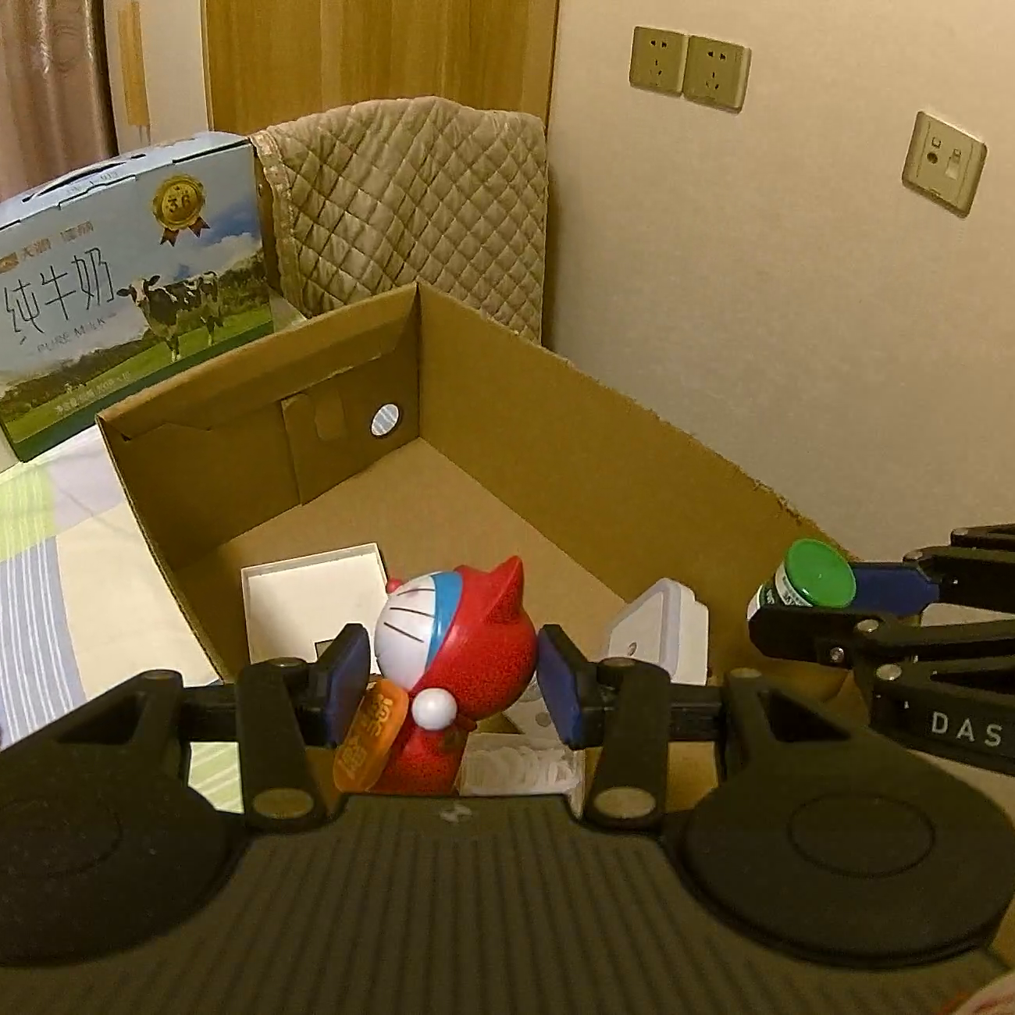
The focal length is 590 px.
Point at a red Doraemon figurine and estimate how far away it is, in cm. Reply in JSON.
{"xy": [453, 635], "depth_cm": 13.4}
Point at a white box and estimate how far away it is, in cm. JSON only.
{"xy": [297, 604], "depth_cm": 32.8}
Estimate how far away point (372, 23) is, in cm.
50.0
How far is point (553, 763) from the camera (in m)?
0.25
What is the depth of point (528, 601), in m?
0.34
